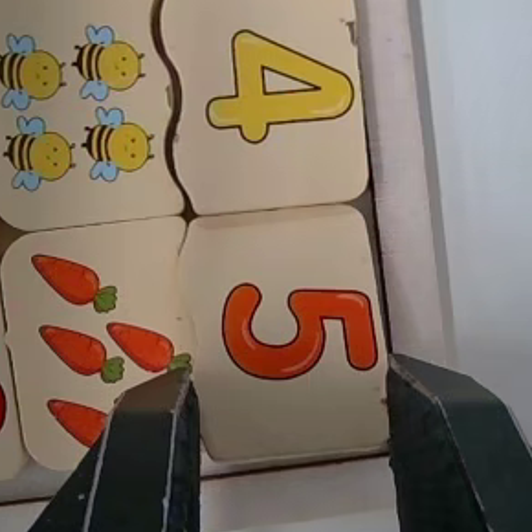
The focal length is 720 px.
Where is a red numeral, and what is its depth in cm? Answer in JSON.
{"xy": [314, 307], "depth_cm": 10.1}
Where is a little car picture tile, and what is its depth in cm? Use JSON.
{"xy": [74, 77], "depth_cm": 10.1}
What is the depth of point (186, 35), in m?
0.100
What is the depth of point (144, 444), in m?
0.078
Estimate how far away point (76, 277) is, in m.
0.104
